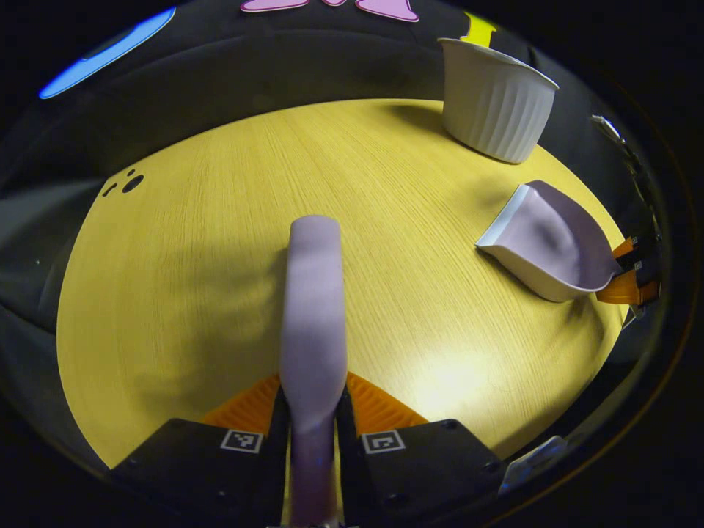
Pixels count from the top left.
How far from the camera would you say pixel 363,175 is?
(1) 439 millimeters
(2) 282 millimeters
(2) 282 millimeters

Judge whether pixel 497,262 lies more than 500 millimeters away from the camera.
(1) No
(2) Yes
(1) No

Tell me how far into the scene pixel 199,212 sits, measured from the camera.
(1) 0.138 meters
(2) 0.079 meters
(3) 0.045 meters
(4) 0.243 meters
(4) 0.243 meters

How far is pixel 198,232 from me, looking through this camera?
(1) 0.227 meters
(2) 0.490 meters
(1) 0.227 meters

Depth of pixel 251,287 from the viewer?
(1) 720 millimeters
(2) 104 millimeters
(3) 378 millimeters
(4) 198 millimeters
(4) 198 millimeters

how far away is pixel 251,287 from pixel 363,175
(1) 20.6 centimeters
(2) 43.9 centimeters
(1) 20.6 centimeters

